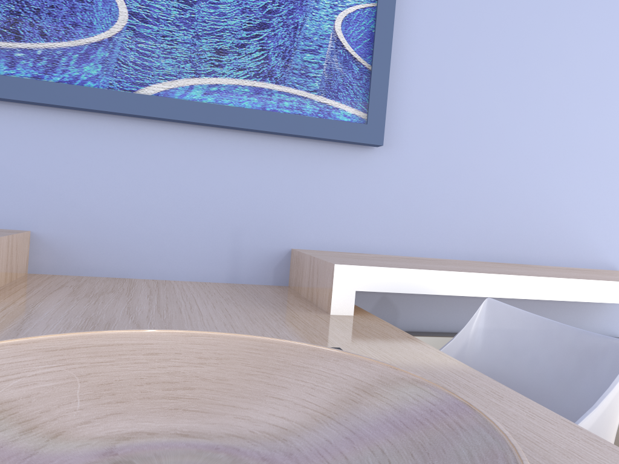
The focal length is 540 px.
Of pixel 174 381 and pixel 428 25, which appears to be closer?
pixel 174 381

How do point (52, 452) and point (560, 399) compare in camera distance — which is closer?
point (52, 452)

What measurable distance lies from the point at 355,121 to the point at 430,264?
505 millimetres

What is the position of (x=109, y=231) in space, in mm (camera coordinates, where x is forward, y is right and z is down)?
(1581, -591, -3)

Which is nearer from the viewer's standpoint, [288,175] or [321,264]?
[321,264]

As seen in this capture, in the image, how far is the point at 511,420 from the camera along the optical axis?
665 mm

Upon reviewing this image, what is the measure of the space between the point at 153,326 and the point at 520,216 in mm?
1423

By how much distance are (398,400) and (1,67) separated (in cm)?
142

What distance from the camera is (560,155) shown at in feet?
6.45

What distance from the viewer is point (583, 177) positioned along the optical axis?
6.55 feet

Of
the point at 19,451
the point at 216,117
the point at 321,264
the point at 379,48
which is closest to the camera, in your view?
the point at 19,451

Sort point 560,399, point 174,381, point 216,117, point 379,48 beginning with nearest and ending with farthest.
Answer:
point 174,381 → point 560,399 → point 216,117 → point 379,48

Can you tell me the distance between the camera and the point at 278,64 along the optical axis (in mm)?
1614

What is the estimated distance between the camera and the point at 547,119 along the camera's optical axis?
76.6 inches

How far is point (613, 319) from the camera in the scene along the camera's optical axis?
207cm

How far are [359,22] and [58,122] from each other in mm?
949

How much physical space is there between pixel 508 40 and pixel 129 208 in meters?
1.41

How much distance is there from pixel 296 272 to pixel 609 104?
4.48 feet

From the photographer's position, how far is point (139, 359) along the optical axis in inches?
23.0

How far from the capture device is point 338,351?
1.98 ft

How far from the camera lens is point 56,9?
1452 millimetres

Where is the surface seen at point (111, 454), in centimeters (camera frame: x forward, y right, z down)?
(45, -17, 19)

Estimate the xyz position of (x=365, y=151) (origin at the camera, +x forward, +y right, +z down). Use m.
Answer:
(1.77, 0.18, -0.26)
